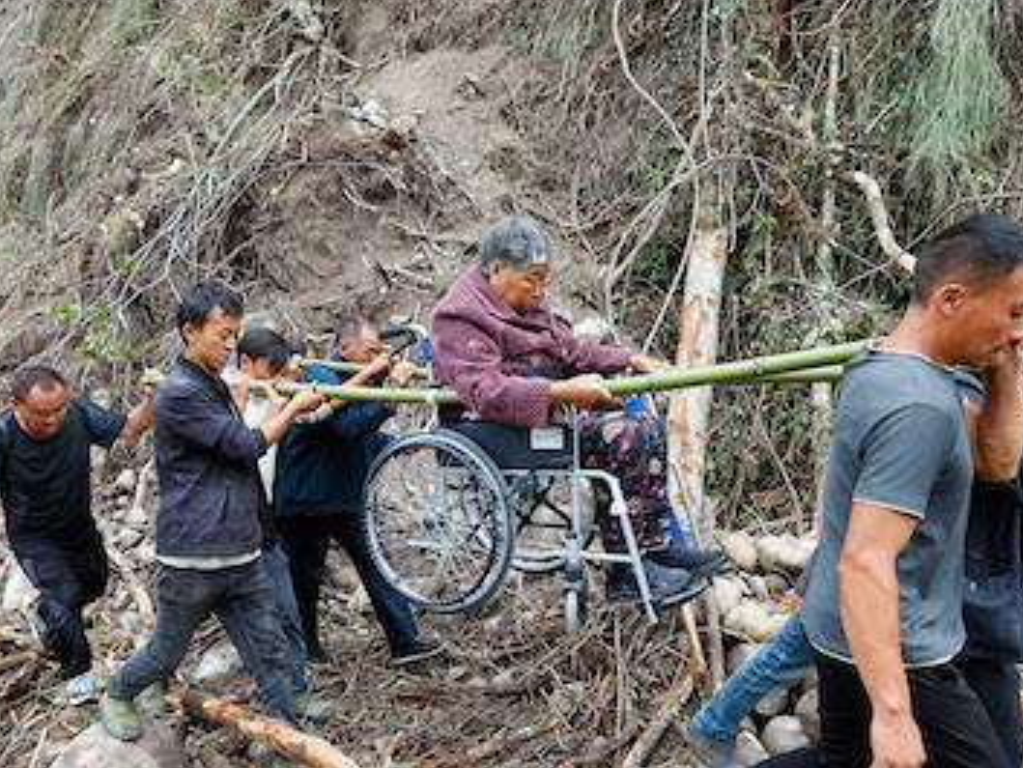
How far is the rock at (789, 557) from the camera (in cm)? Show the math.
Edges: (755, 544), (812, 553)
Actual size ≈ 24.5 cm
Size in pixels = √((812 - 755)² + (553 - 544)²) = 58 px
Focal length ≈ 940 px
Distance from the camera = focal length · actual size / size in pixels = 940 · 24.5 / 58 = 397.1 cm
